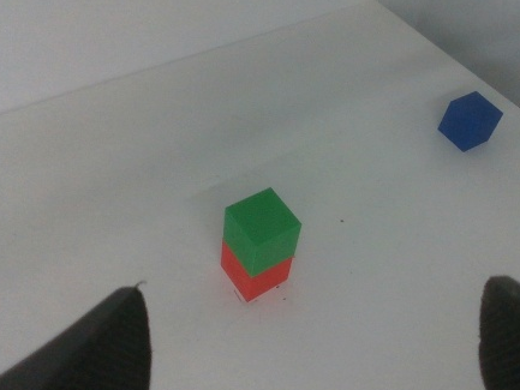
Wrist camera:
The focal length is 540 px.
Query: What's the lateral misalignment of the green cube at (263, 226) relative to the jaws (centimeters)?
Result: left: 3.3 centimeters
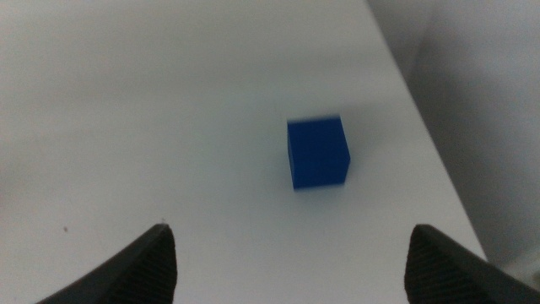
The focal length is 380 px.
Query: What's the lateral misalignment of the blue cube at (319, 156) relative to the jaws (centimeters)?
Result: right: 3.5 centimeters
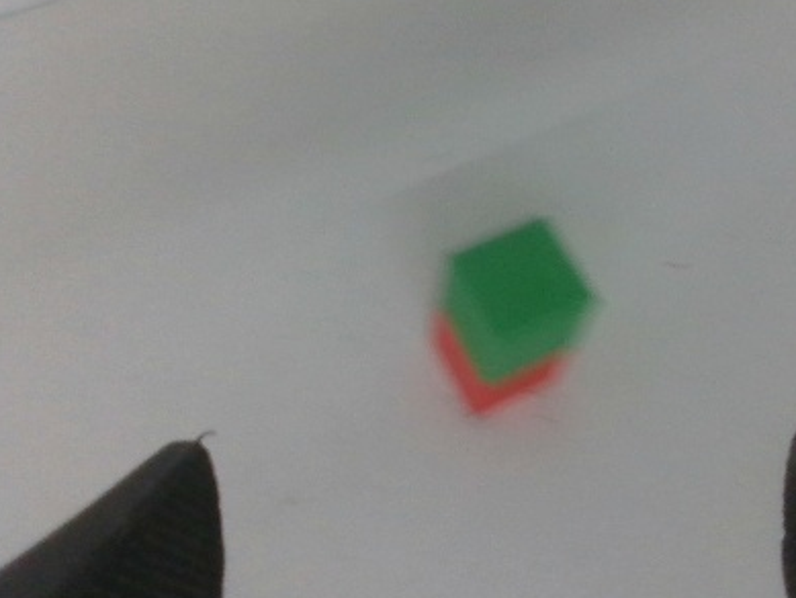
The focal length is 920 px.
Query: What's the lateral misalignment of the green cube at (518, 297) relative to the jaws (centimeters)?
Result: right: 1.7 centimeters
